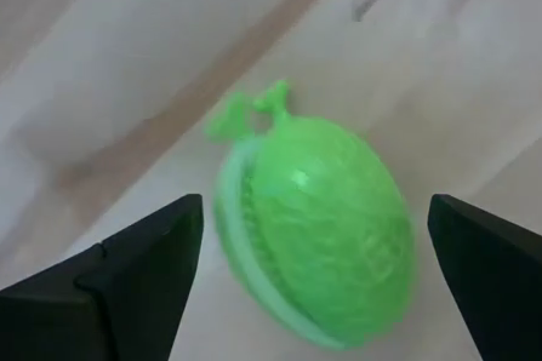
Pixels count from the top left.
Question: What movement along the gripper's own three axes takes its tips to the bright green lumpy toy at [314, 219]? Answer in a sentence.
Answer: My fingers reach the bright green lumpy toy at [314, 219] once I move 0.2cm to the left, 0.5cm down and 0.7cm forward.

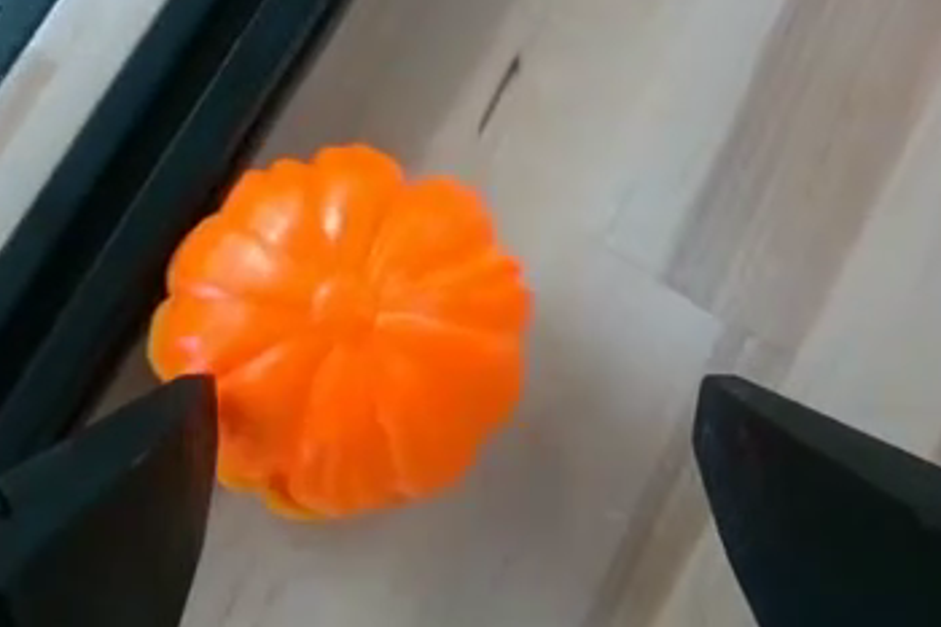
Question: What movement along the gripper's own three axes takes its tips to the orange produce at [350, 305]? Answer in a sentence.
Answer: My fingers reach the orange produce at [350, 305] once I move 1.6cm to the left, 1.2cm up and 0.8cm forward.

